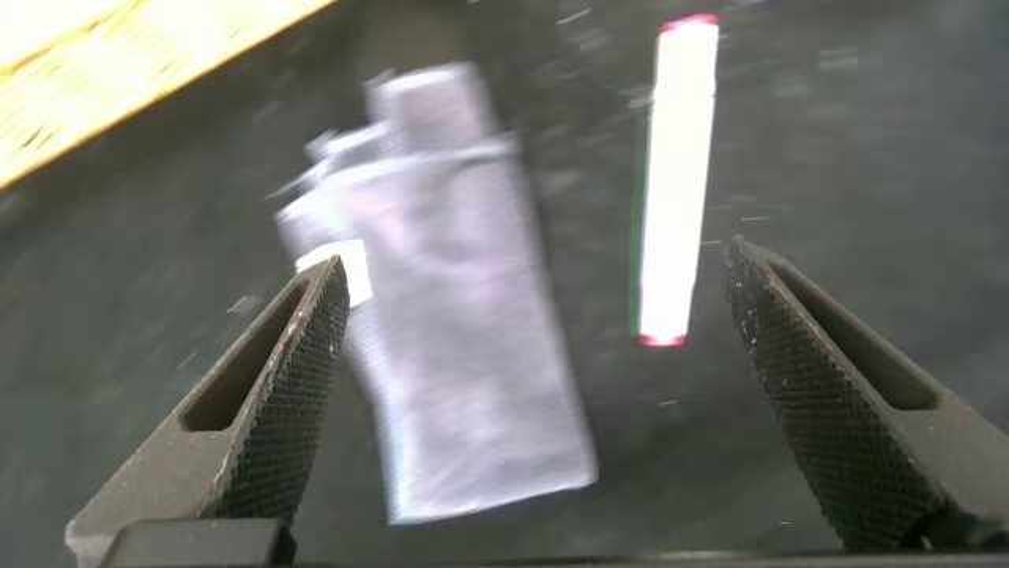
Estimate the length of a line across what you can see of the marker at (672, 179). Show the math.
Real size ~ 3.2 cm
Edges: (644, 177), (707, 182)
Size in the image = sqrt((707 - 644)**2 + (182 - 177)**2) = 63 px
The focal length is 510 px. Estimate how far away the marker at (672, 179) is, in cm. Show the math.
Distance = focal length * real size / size in the image = 510 * 3.2 / 63 = 25.9 cm
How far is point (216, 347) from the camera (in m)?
0.238
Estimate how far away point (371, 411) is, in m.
0.241
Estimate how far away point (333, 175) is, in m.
0.205
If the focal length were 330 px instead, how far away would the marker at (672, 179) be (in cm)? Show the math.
Distance = focal length * real size / size in the image = 330 * 3.2 / 63 = 16.8 cm
